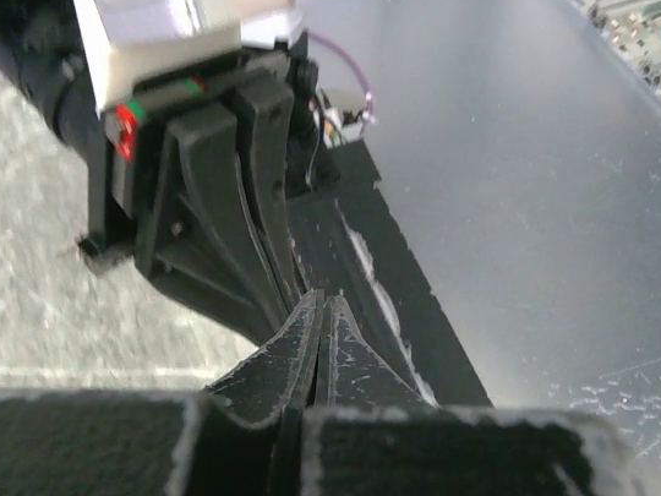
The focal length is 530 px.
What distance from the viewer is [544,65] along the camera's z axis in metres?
0.688

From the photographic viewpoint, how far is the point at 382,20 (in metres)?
0.743

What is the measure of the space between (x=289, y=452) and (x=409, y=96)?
0.667 meters

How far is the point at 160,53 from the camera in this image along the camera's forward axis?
164mm

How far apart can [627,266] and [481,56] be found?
33.7 cm

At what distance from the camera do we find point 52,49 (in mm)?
202

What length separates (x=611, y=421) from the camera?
467 millimetres

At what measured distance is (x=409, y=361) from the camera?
50.3 cm

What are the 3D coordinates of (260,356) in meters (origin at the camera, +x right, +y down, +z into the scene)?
(-0.013, 0.020, 0.097)

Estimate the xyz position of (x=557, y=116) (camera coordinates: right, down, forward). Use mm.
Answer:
(283, -163, 644)

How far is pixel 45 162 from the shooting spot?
65.0 cm

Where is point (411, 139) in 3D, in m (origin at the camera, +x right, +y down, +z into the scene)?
(0.099, -0.132, 0.636)

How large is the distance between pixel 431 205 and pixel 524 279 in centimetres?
12.9

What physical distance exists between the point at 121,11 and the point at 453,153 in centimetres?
52.7

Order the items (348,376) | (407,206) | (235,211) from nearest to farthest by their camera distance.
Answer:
(348,376), (235,211), (407,206)

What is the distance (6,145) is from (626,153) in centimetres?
75.6

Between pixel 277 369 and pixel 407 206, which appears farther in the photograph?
pixel 407 206

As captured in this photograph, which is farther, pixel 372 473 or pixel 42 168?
pixel 42 168

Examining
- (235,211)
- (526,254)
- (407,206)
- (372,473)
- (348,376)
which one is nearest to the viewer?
(372,473)

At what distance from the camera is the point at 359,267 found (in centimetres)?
55.6

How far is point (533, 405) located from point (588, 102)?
40.0 centimetres

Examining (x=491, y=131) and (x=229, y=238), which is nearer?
(x=229, y=238)

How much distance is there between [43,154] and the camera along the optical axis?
65.6 cm
